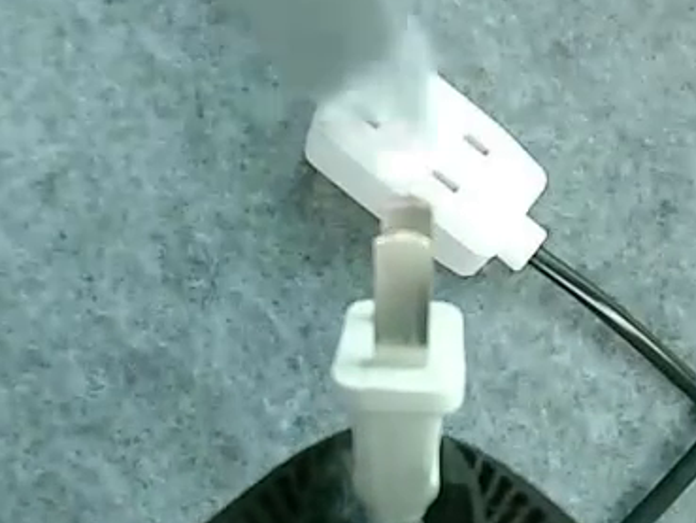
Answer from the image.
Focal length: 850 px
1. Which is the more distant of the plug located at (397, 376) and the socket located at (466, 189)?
The socket.
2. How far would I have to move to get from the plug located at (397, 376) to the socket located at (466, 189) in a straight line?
0.091 meters.
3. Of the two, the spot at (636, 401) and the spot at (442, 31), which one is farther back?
The spot at (442, 31).
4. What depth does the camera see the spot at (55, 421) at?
0.172 meters.
